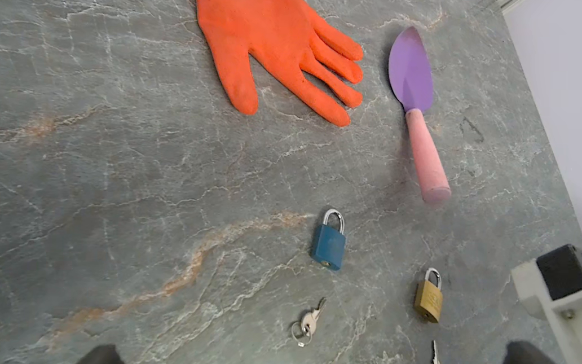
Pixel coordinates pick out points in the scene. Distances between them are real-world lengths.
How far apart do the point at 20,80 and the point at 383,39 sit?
1.158 feet

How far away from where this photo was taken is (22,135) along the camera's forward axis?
0.210m

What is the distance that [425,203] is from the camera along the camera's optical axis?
380mm

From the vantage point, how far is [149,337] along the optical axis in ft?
0.709

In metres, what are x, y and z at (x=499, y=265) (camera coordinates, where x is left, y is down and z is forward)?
(-0.231, 0.085, 0.419)

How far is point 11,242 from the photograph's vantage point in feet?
0.642

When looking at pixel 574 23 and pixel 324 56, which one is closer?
pixel 324 56

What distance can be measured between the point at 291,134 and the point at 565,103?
1.869 ft

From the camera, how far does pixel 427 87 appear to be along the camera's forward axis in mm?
433

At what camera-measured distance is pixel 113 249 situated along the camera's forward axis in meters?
0.219

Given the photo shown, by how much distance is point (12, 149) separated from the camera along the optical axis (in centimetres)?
20.6

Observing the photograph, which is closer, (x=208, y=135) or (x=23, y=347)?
(x=23, y=347)

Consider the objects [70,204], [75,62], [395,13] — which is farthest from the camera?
[395,13]

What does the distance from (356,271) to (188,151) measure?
15.7cm

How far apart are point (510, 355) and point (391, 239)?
248 mm

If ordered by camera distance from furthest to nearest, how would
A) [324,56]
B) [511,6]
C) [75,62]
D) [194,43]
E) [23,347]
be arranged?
1. [511,6]
2. [324,56]
3. [194,43]
4. [75,62]
5. [23,347]

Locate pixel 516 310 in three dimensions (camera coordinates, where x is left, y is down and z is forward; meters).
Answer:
(-0.244, 0.128, 0.411)

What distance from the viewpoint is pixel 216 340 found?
235 mm

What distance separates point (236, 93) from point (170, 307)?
0.462ft

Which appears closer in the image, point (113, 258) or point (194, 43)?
point (113, 258)

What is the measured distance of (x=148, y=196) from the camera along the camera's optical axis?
237 millimetres

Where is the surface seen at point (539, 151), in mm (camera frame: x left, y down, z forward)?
(-387, -45, 575)

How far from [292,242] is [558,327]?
17.3cm
